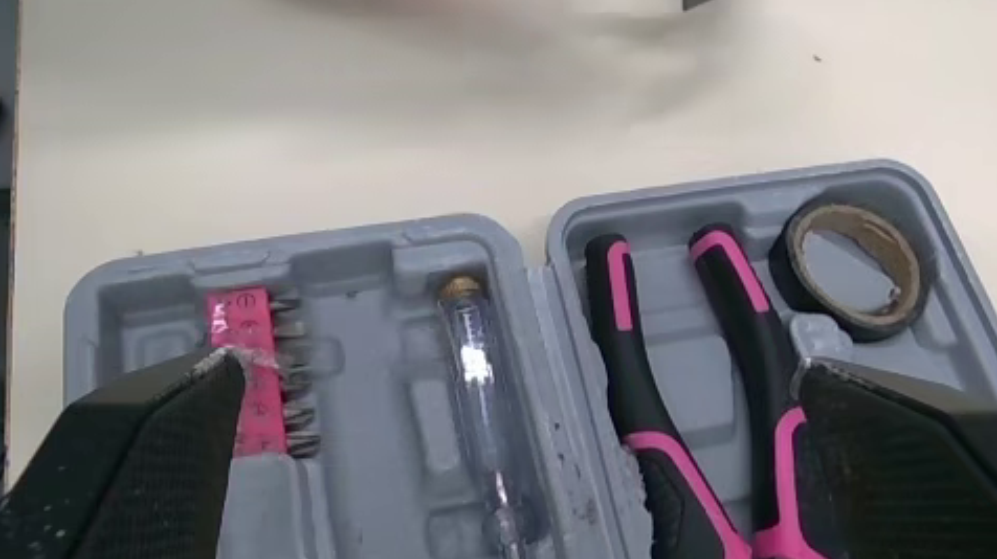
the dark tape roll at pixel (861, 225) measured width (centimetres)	4.5
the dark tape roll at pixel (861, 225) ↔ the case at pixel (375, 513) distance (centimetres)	16.6
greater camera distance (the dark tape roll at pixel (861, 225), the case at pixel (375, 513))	dark tape roll
